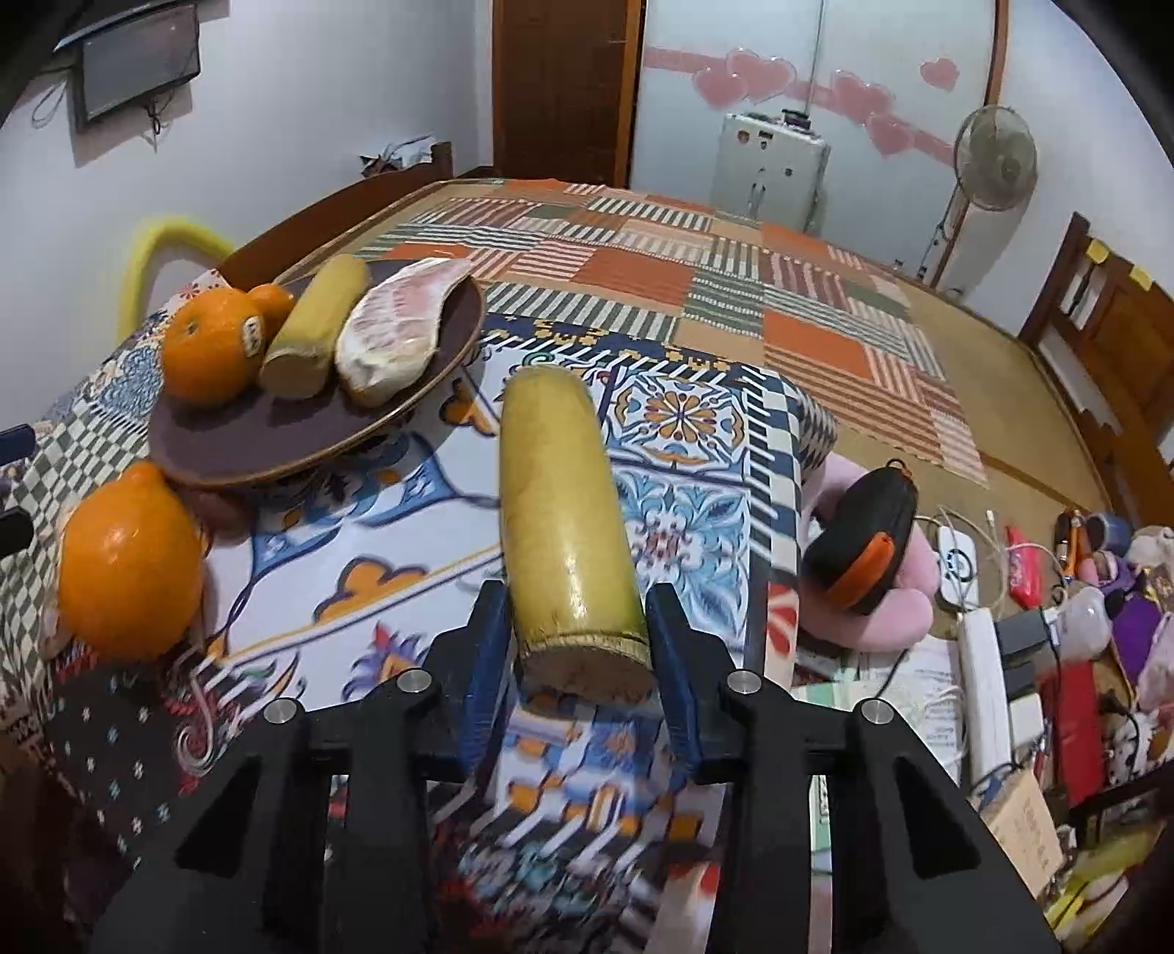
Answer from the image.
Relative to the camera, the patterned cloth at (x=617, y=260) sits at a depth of 71.7 centimeters.
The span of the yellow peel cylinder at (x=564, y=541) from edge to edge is 3.4 centimeters.
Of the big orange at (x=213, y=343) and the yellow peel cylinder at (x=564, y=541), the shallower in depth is the yellow peel cylinder.
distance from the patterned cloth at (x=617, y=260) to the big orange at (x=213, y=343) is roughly 69.3 centimeters
